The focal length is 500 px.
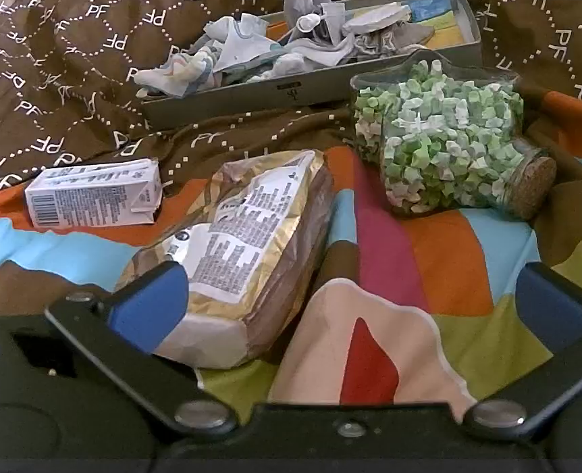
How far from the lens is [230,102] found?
1.571 ft

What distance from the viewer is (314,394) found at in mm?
221

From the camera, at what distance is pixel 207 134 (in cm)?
46.3

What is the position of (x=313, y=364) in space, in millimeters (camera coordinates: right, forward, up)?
(10, 234, -61)

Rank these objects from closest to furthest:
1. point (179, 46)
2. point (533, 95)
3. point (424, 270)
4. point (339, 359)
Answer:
point (339, 359), point (424, 270), point (533, 95), point (179, 46)

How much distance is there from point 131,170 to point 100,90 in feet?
0.667

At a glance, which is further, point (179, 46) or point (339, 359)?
point (179, 46)

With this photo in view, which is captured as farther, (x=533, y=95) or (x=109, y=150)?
(x=109, y=150)

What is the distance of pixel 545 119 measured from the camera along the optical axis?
1.168 ft

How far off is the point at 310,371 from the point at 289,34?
35.8 centimetres

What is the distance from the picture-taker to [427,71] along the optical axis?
37.7 cm

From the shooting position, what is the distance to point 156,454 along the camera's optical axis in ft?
0.182

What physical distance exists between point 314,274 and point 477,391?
110 mm

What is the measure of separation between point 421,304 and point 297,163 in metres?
0.118

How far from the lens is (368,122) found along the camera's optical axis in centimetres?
38.1

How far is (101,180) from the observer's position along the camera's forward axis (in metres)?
0.392

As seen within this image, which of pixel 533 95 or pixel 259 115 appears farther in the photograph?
pixel 259 115

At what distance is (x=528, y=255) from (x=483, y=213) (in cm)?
6.1

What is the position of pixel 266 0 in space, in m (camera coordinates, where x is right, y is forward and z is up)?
(-0.044, 0.701, 0.353)

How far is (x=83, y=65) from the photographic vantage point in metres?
0.579

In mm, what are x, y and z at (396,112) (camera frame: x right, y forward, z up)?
(77, 353, 90)

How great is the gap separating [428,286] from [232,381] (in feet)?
0.381

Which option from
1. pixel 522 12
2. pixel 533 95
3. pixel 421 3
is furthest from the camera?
pixel 421 3
